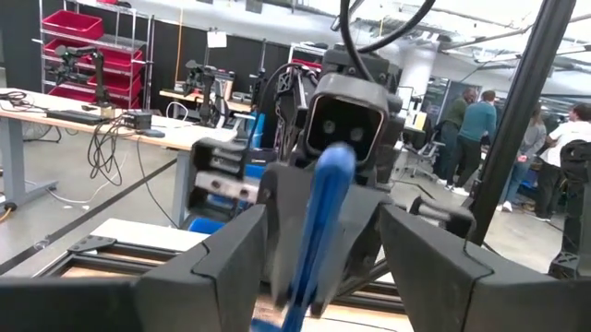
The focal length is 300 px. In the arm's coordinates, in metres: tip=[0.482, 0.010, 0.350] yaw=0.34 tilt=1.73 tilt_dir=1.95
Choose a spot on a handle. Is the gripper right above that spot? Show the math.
Handle: pixel (323, 212)
Spot straight below the gripper: (308, 292)
Gap right in the image ≈ -0.004 m
Gap up in the image ≈ -0.021 m (as if seen from straight overhead; perspective puts the point's pixel above the landing spot)
Image right, in the arm's axes = (cos(yaw), sin(yaw)) = (cos(0.34), sin(0.34)) = (0.943, 0.333)
Image up, in the arm's axes = (-sin(yaw), cos(yaw)) = (-0.333, 0.943)
Move = gap right × image right + gap up × image up = -0.004 × (0.943, 0.333) + (-0.021) × (-0.333, 0.943) = (0.003, -0.021) m
Goal = tip + move = (0.482, 0.010) + (0.003, -0.021) = (0.485, -0.011) m
Distance to move = √(0.003² + (-0.021)²) = 0.021 m
Lined up (within 0.02 m)? 0.021 ≥ 0.02, so no
